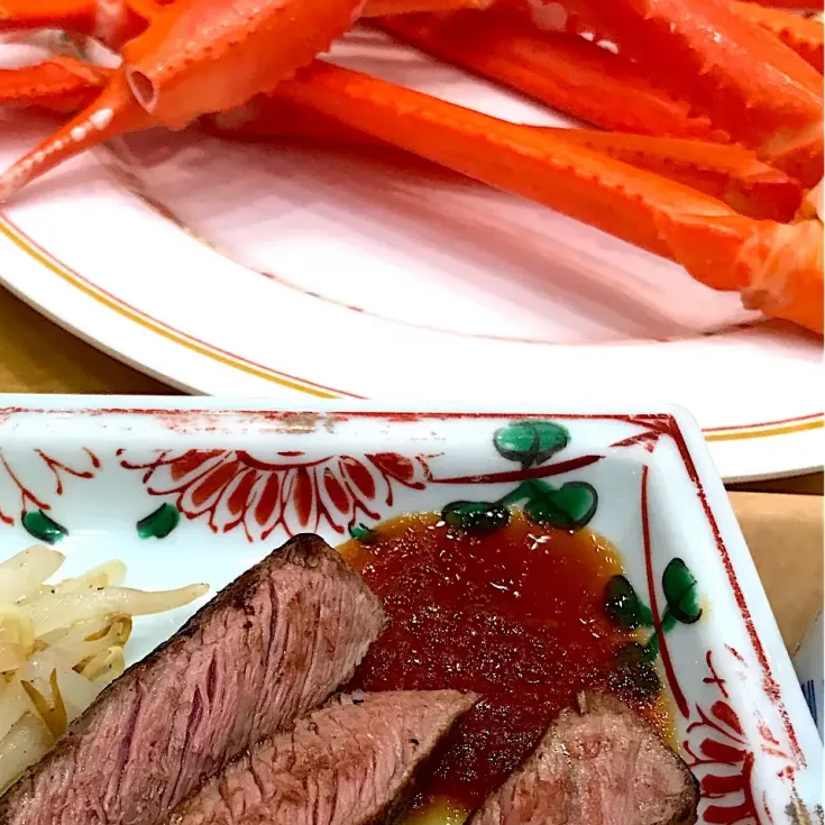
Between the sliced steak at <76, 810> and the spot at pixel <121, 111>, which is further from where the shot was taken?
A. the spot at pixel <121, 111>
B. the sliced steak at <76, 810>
A.
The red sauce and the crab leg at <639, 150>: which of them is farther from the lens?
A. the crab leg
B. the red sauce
A.
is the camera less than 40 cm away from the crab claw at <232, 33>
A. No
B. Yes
B.
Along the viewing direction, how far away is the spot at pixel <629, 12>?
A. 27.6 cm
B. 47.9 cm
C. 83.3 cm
A.
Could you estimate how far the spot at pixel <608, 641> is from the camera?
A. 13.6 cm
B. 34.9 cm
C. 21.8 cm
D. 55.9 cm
C.
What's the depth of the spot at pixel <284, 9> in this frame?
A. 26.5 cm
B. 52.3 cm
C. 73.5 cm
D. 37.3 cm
A.
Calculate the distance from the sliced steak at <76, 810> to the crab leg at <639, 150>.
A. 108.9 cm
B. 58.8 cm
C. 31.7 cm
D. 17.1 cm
D.
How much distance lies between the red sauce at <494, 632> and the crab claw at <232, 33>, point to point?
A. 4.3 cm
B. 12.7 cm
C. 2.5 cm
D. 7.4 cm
B.
